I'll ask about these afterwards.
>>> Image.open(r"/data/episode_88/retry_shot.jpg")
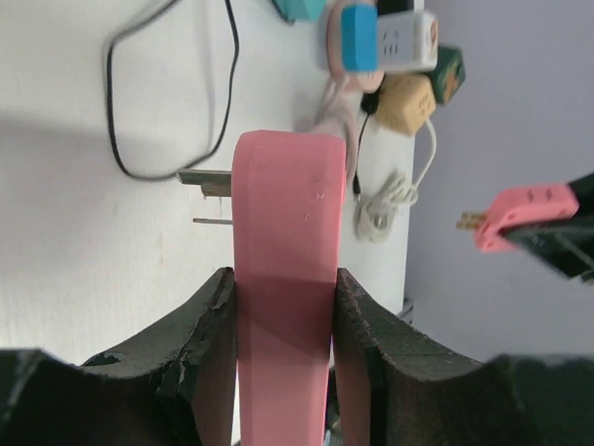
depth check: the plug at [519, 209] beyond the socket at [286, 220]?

yes

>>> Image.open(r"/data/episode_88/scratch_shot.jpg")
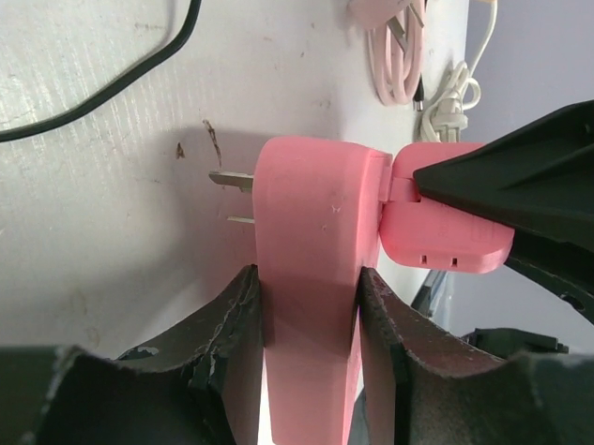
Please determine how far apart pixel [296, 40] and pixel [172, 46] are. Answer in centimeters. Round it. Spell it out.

six centimetres

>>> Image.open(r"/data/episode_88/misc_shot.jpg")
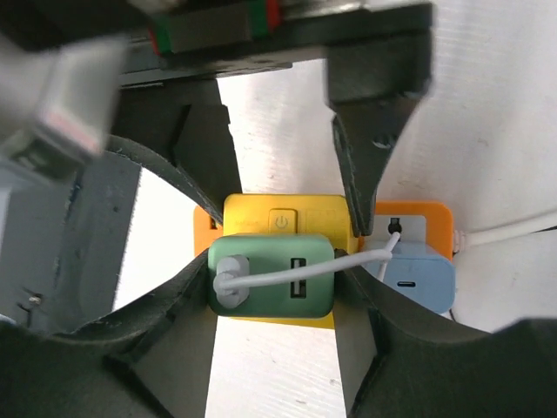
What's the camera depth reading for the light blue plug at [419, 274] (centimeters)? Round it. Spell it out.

seventeen centimetres

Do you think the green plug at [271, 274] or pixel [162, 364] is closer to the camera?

pixel [162, 364]

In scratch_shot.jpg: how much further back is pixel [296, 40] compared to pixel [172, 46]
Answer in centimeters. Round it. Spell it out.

four centimetres

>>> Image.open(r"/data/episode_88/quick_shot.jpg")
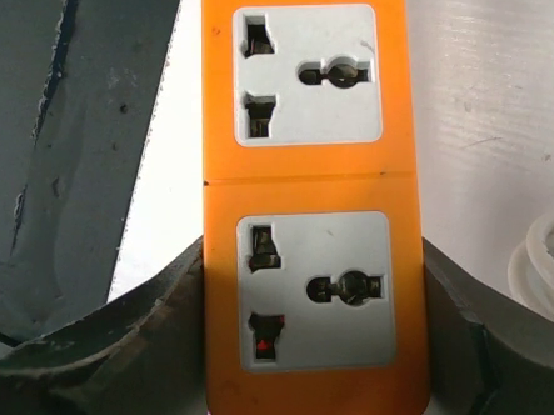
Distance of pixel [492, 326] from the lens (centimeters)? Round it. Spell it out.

eight centimetres

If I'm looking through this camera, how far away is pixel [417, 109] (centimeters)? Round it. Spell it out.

twenty-one centimetres

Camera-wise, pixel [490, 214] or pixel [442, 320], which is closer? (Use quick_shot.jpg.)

pixel [442, 320]

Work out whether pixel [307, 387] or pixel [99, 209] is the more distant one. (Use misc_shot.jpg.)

pixel [99, 209]

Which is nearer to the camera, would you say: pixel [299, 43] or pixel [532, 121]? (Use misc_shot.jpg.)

pixel [299, 43]

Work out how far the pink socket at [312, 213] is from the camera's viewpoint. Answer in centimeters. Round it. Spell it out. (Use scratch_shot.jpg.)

eleven centimetres

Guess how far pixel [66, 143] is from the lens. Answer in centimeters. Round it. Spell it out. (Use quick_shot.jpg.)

twenty-eight centimetres

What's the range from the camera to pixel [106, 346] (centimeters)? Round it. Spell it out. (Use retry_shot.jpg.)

twenty-four centimetres

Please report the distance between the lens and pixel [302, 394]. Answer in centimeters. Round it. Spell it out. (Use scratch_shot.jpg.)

fourteen centimetres

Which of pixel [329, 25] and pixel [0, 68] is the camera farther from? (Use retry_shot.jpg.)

pixel [329, 25]

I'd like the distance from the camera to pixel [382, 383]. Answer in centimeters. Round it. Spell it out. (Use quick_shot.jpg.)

twelve centimetres

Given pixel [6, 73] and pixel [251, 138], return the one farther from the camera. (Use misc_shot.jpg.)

pixel [251, 138]

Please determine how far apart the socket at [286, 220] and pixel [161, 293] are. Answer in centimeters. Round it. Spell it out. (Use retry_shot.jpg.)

eighteen centimetres

